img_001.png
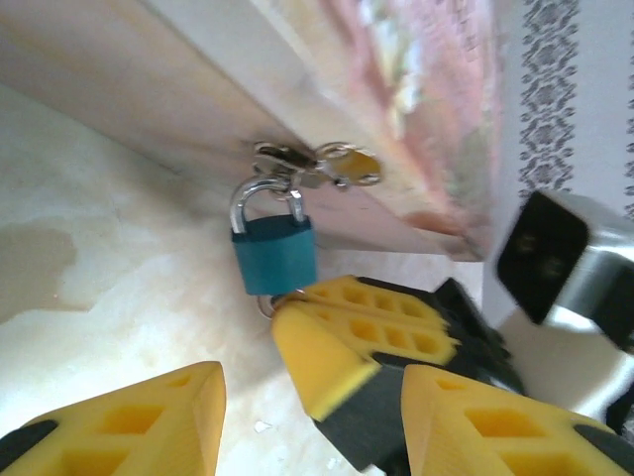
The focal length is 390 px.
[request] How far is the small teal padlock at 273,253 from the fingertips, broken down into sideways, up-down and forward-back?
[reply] left: 0.012 m, up: 0.018 m, forward: 0.033 m
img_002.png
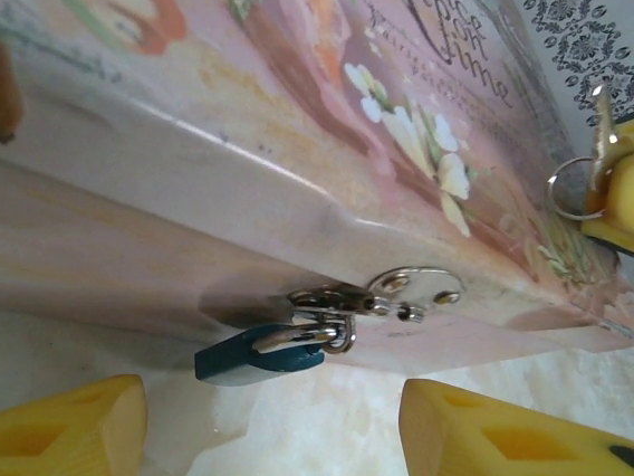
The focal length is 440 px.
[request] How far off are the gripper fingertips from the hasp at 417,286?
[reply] around 0.039 m
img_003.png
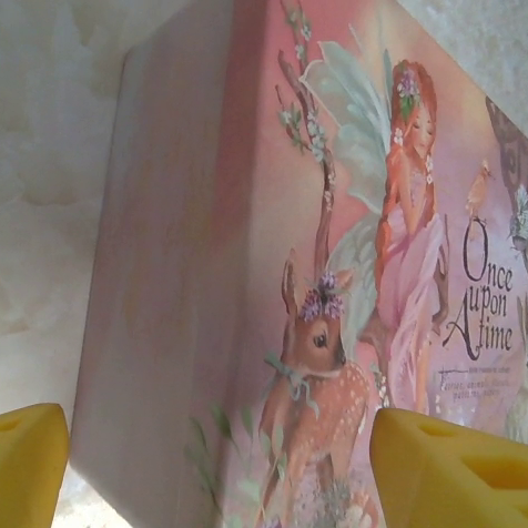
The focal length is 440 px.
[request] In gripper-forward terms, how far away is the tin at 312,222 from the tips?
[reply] around 0.039 m
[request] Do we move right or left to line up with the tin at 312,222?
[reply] right
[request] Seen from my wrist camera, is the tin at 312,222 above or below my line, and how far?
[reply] up: 0.033 m
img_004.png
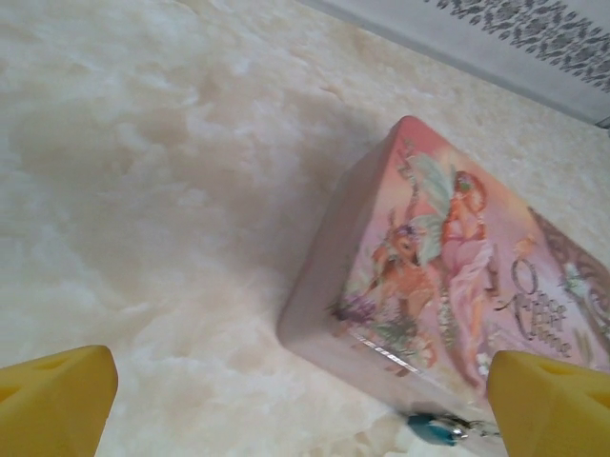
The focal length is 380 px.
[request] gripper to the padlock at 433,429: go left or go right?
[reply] right
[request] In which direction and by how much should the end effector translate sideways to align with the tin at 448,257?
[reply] right: 0.094 m
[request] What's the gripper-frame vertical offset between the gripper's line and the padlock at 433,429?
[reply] down: 0.153 m
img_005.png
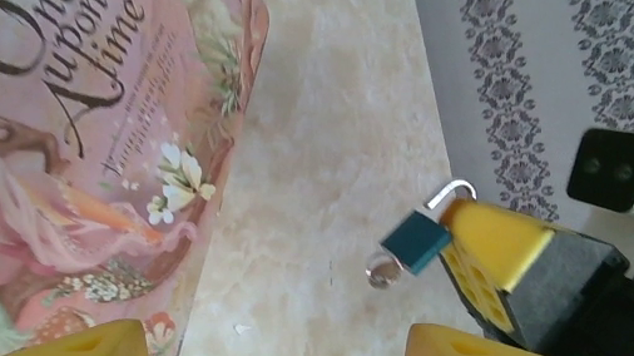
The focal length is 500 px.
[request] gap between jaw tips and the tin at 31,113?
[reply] around 0.124 m
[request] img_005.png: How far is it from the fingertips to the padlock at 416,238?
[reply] around 0.147 m
